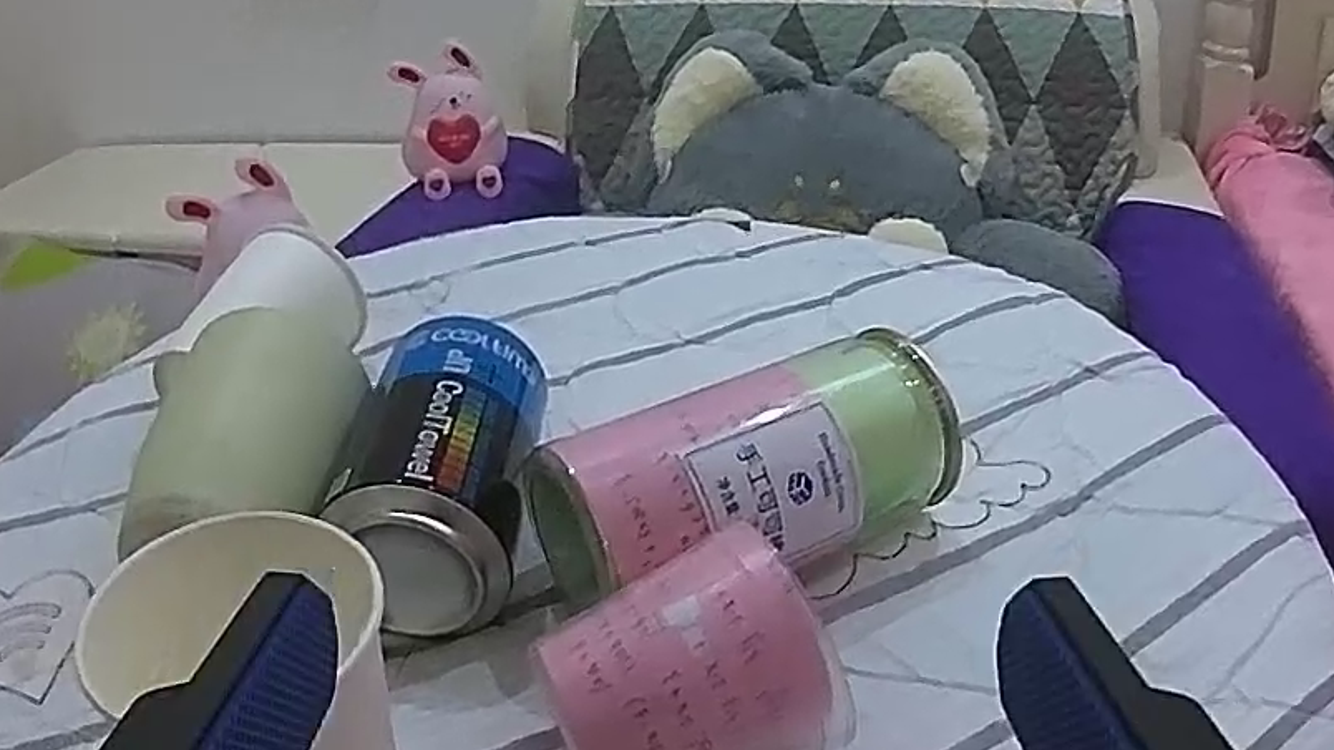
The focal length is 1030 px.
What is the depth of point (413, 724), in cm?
27.7
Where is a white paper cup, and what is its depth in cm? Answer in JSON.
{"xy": [160, 613], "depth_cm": 21.6}
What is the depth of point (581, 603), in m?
0.304
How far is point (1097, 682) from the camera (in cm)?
8.8
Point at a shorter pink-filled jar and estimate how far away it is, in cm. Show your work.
Location: (702, 674)
Edge pixels: (564, 745), (817, 619)
Span in pixels = sqrt((817 - 564)**2 + (745 - 619)**2) = 283 px
Physical span ~ 6.7 cm
Depth = focal length * physical span / span in pixels = 1030 * 6.7 / 283 = 24.4 cm
